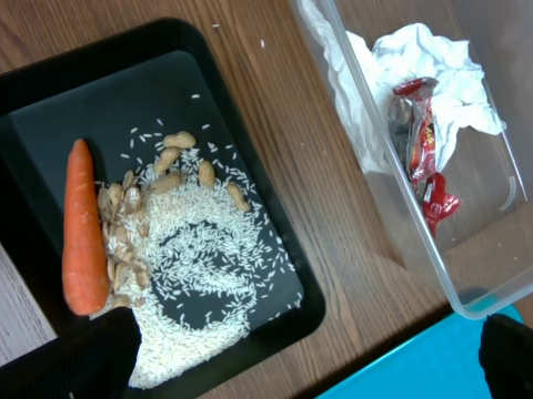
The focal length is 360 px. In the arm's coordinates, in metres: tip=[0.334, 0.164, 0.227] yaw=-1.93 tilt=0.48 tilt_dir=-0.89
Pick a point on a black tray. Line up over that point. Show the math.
Black tray: at (17, 197)
Going straight down, the gripper lands at: (242, 226)
Error right in the picture ≈ -0.173 m
Error up in the picture ≈ 0.026 m
Picture right, in the arm's axes = (cos(yaw), sin(yaw)) = (cos(-1.93), sin(-1.93)) = (-0.352, -0.936)
Picture up, in the arm's axes = (-sin(yaw), cos(yaw)) = (0.936, -0.352)
Move = error right × picture right + error up × picture up = -0.173 × (-0.352, -0.936) + 0.026 × (0.936, -0.352) = (0.085, 0.153) m
New position = tip + move = (0.334, 0.164) + (0.085, 0.153) = (0.419, 0.317) m
Distance to move = √(0.085² + 0.153²) = 0.175 m
Lined up before the move (within 0.02 m)? 0.175 ≥ 0.02, so no
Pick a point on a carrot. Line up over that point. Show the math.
Carrot: at (86, 284)
Going straight down, the gripper lands at: (242, 226)
Error right in the picture ≈ -0.119 m
Error up in the picture ≈ -0.039 m
Picture right, in the arm's axes = (cos(yaw), sin(yaw)) = (cos(-1.93), sin(-1.93)) = (-0.352, -0.936)
Picture up, in the arm's axes = (-sin(yaw), cos(yaw)) = (0.936, -0.352)
Move = error right × picture right + error up × picture up = -0.119 × (-0.352, -0.936) + (-0.039) × (0.936, -0.352) = (0.005, 0.125) m
New position = tip + move = (0.334, 0.164) + (0.005, 0.125) = (0.339, 0.289) m
Distance to move = √(0.005² + 0.125²) = 0.125 m
Lined up before the move (within 0.02 m)? 0.125 ≥ 0.02, so no
